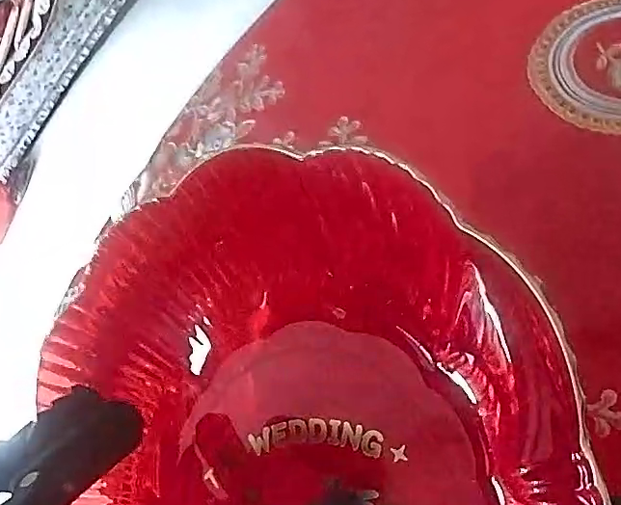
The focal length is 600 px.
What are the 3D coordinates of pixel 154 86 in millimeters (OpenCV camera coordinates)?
(-619, -639, 2180)

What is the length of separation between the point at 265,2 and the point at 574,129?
1.926 metres

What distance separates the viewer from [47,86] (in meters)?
2.789

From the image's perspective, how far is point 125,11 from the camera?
281.9 cm

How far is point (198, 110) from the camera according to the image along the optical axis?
0.312m

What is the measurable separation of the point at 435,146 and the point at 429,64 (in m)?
0.041

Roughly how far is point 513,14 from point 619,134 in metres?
0.072

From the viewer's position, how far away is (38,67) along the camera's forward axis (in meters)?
2.714

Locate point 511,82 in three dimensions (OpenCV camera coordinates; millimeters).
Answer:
(64, -59, 188)

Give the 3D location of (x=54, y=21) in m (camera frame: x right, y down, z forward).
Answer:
(-1.339, -1.171, 2.644)

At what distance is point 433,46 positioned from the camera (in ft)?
0.716

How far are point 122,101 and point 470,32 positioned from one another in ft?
7.740

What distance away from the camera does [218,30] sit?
2.027 m

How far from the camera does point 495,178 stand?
0.177 meters

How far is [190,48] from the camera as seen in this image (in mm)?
2112

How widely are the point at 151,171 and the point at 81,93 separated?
277.8cm

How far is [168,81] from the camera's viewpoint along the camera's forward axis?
6.954 ft
